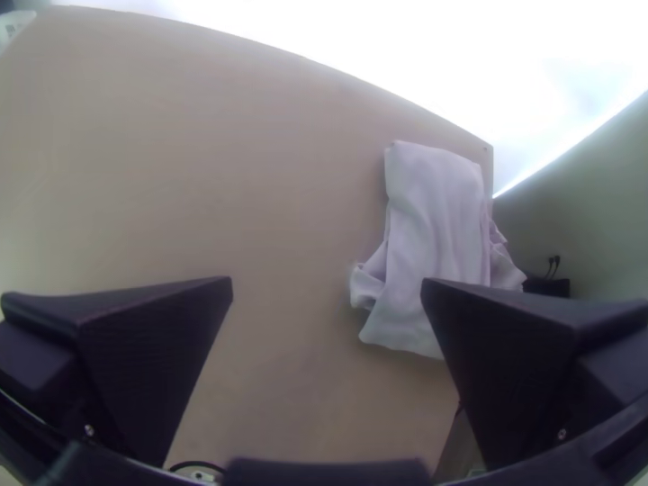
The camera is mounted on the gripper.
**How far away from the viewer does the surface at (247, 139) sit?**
41.1cm

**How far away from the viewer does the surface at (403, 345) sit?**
35.0cm

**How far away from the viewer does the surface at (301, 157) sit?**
42.2cm

